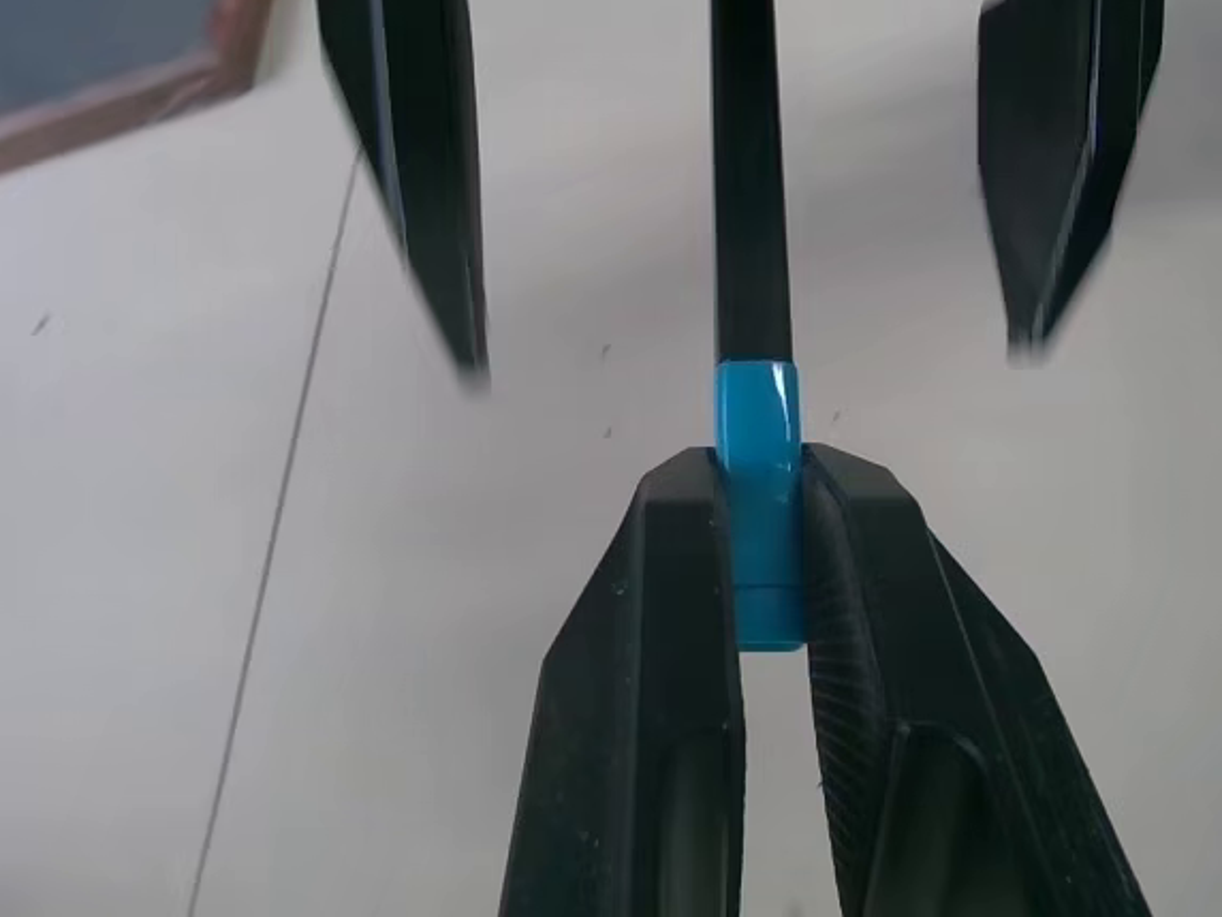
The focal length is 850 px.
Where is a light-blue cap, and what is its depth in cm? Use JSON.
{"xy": [759, 535], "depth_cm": 9.4}
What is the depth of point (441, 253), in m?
0.102
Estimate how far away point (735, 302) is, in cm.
10.6
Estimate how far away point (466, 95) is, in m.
0.109
